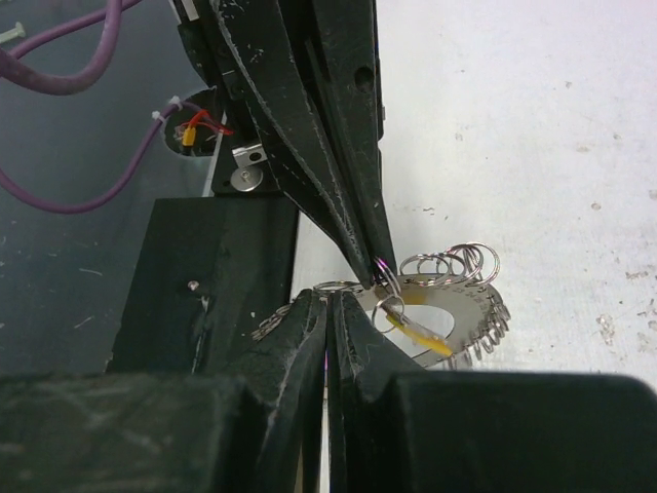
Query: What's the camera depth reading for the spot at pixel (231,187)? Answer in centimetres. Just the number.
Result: 40.3
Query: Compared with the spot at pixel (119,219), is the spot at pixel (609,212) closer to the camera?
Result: yes
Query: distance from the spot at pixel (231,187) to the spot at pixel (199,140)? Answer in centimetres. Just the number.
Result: 7.6
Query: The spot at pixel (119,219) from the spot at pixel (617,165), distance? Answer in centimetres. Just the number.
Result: 43.7
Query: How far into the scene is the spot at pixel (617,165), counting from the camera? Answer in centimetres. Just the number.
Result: 36.3
